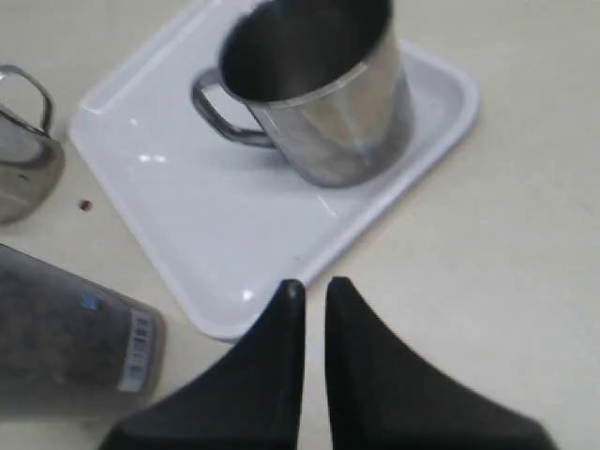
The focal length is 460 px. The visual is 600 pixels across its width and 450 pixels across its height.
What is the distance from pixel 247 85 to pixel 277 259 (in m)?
0.093

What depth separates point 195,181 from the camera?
302mm

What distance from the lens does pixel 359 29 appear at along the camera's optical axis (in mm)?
234

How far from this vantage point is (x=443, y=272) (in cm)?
21.8

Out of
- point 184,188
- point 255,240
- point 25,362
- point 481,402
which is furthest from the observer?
point 184,188

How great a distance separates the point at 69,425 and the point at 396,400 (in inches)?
10.29

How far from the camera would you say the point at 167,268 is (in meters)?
0.270

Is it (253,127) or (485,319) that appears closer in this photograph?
(485,319)

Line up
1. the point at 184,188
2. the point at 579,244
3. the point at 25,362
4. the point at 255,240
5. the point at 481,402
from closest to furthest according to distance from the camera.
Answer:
1. the point at 481,402
2. the point at 25,362
3. the point at 579,244
4. the point at 255,240
5. the point at 184,188

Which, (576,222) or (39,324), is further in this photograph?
(576,222)

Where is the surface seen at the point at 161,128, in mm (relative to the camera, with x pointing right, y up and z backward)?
(-101, 57, -339)

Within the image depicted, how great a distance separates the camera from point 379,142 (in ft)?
0.762

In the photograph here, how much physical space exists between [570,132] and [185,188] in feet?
0.725

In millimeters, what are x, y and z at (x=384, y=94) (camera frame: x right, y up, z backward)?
(39, 51, -211)

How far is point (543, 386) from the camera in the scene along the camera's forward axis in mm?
184

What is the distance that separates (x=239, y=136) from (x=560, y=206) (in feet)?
0.542

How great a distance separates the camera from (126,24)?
1.421ft

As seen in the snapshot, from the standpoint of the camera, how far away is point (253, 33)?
23.9cm

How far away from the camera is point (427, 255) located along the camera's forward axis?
0.737 feet

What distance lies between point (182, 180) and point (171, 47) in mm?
137

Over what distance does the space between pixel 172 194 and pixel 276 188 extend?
75mm

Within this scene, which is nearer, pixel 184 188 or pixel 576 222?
pixel 576 222

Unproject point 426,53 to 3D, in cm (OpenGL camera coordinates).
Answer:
(7.5, 9.1, -27.6)
